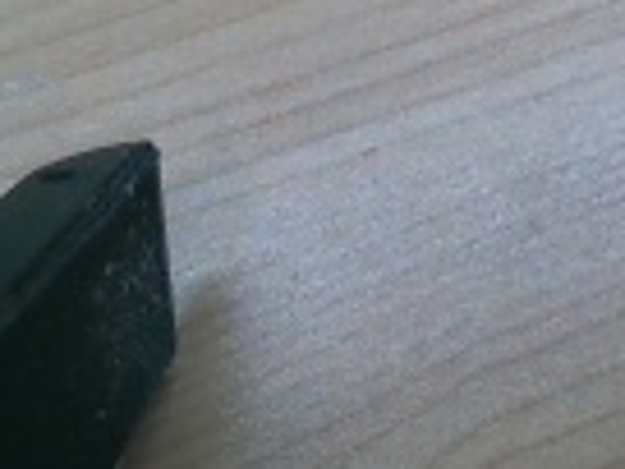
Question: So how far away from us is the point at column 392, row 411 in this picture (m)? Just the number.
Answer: 0.10

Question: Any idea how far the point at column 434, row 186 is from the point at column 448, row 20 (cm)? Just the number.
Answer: 2

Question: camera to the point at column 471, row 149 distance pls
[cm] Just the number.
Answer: 11

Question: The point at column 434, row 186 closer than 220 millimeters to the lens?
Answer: Yep

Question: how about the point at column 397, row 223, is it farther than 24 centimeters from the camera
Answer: Nope

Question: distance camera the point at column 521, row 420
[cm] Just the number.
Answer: 10

